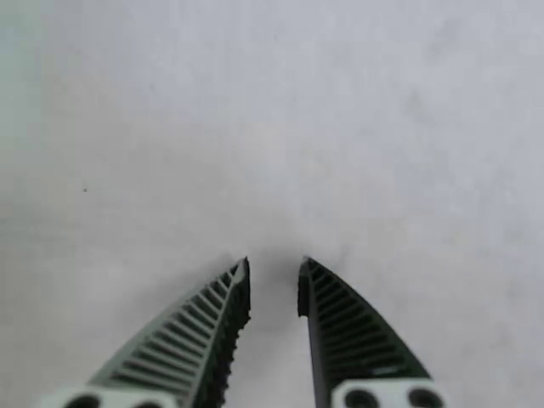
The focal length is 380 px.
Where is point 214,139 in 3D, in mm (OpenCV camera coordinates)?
(-19, -21, 124)

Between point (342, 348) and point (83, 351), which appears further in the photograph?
point (83, 351)

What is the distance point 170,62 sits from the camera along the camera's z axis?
0.396 ft

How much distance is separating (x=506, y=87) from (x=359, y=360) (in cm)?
9.4

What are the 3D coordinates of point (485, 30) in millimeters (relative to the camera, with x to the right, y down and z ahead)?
(64, -53, 116)

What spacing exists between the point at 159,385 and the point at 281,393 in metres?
0.071

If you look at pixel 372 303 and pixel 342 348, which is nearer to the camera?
pixel 342 348

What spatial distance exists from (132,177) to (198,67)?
41 millimetres

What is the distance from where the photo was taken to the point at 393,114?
12.1 centimetres

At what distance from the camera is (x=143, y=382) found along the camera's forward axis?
81mm

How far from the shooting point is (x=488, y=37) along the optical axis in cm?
11.6

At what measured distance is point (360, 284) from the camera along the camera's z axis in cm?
13.0

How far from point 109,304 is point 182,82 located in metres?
0.080

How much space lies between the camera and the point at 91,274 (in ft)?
0.436

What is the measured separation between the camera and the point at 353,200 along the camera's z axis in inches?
4.94

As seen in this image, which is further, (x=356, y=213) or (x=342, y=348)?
(x=356, y=213)

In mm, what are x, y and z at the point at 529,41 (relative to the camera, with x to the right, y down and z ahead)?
(78, -50, 116)

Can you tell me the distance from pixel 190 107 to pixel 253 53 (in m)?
0.026

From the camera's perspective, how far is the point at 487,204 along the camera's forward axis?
12.4 centimetres

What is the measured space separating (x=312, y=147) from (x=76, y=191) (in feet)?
0.261

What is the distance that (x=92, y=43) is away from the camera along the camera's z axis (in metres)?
0.121
